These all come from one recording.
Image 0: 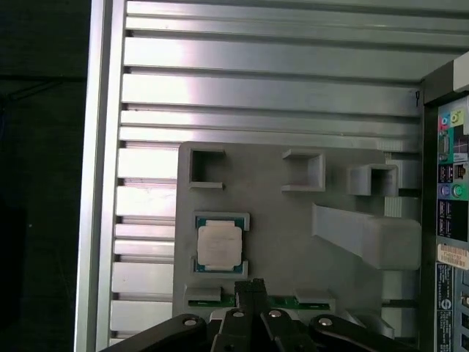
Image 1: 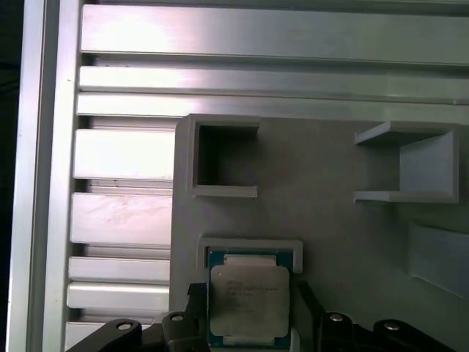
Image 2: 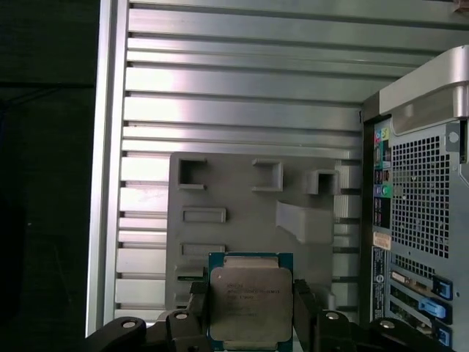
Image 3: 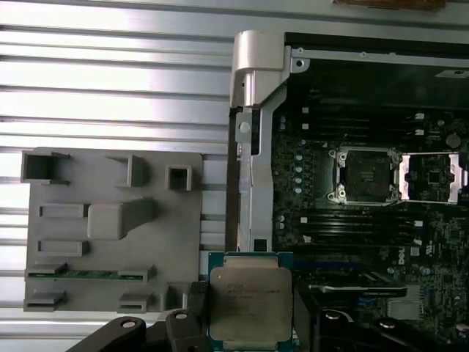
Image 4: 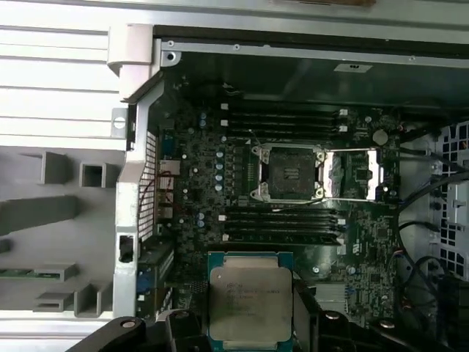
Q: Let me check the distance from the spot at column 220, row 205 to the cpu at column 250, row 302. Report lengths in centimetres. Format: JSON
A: {"estimate_cm": 21.9}
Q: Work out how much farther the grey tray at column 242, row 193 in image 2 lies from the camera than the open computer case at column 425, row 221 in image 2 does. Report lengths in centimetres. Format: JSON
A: {"estimate_cm": 9.9}
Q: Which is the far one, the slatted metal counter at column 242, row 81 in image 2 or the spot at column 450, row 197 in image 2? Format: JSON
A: {"estimate": "slatted metal counter at column 242, row 81 in image 2"}
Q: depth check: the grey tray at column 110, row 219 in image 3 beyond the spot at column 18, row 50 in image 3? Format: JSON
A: {"estimate": false}
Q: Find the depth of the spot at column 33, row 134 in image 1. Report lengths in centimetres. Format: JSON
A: {"estimate_cm": 18.0}
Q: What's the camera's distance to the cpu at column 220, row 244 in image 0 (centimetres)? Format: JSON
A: {"estimate_cm": 28.4}
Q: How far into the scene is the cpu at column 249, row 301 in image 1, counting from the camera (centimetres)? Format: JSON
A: {"estimate_cm": 15.5}
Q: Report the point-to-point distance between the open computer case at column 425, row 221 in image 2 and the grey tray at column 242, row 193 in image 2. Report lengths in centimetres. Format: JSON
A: {"estimate_cm": 20.4}
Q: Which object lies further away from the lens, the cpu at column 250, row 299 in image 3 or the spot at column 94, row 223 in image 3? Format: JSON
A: {"estimate": "spot at column 94, row 223 in image 3"}
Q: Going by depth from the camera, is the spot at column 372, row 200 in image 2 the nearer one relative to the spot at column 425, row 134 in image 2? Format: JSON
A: {"estimate": false}
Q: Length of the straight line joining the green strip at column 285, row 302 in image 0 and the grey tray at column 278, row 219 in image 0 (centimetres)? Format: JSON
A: {"estimate_cm": 8.2}
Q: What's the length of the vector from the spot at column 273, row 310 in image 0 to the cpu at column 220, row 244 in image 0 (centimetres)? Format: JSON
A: {"estimate_cm": 16.8}
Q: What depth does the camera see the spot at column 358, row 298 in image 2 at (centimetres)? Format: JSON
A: {"estimate_cm": 39.2}
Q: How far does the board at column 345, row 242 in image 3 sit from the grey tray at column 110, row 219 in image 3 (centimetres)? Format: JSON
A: {"estimate_cm": 28.2}
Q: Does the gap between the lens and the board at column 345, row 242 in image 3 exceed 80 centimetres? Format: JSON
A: {"estimate": false}
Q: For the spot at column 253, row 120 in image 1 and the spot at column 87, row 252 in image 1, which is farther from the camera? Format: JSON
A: {"estimate": "spot at column 87, row 252 in image 1"}
